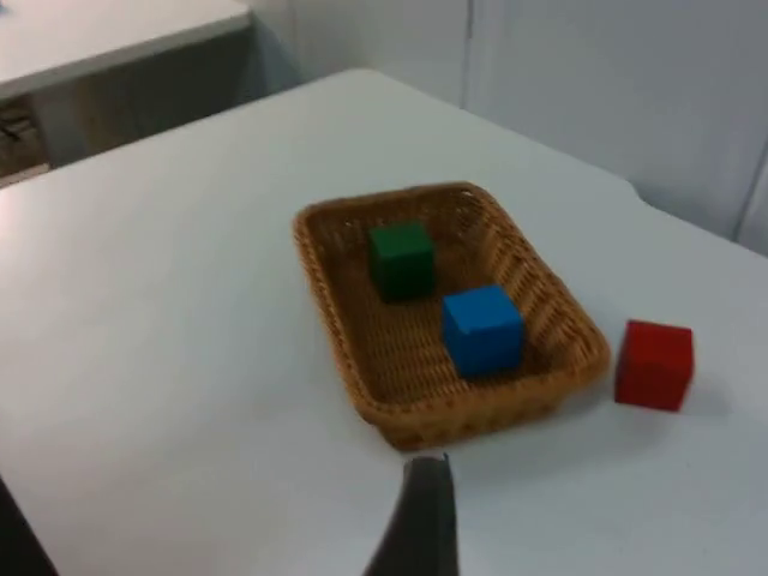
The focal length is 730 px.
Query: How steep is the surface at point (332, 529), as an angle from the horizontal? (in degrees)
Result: 0°
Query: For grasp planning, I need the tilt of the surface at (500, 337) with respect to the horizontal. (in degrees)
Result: 88°
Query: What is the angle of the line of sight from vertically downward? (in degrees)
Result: 51°
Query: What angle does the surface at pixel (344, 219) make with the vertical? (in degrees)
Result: 14°
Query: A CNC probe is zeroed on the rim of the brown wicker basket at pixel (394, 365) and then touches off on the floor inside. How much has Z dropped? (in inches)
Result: 2.3 in
